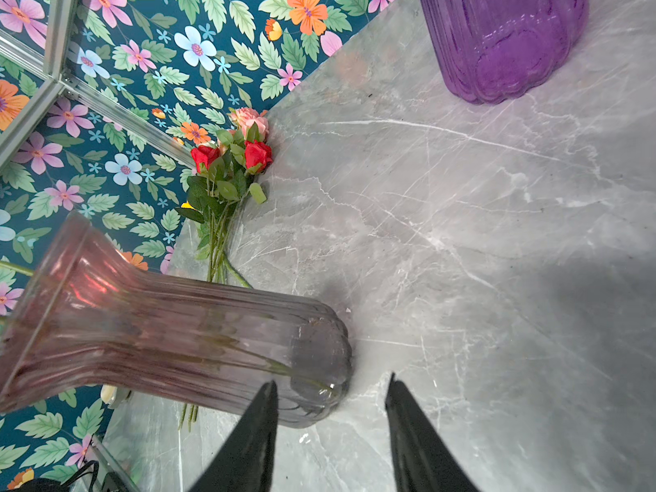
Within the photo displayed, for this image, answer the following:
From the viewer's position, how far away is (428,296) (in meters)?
0.223

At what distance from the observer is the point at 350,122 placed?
0.392 metres

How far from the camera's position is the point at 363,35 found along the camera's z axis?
1.529 feet

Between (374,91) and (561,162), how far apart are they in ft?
0.847

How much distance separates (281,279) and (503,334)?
256 millimetres

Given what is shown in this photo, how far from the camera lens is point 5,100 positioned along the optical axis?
1.966 ft

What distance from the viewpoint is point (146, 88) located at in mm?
677

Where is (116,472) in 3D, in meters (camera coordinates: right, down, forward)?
(-0.374, 0.372, 0.488)

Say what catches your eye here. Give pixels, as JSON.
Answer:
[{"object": "blue-to-purple vase", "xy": [502, 47]}, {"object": "smoky pink glass vase", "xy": [156, 324]}]

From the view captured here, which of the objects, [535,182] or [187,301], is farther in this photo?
[535,182]

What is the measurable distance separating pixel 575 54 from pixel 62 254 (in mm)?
352

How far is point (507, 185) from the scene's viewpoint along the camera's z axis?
21.3 cm

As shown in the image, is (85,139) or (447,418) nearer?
(447,418)

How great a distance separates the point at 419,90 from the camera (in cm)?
31.9

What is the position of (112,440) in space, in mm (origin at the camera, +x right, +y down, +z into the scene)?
(-439, 369, 562)

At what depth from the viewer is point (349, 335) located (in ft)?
0.856

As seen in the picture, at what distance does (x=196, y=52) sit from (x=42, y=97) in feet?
1.271

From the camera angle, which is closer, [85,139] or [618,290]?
[618,290]
